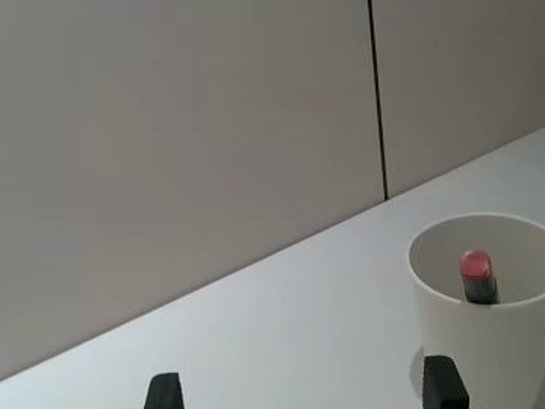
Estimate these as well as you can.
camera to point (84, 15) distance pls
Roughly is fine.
40 cm

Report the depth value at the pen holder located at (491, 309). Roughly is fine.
29 cm

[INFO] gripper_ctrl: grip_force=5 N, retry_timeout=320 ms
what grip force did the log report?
5 N

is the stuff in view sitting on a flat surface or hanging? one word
Flat

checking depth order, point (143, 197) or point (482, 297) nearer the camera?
point (482, 297)

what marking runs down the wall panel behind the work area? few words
a thin dark line

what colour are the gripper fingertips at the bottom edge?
The gripper fingertips are black.

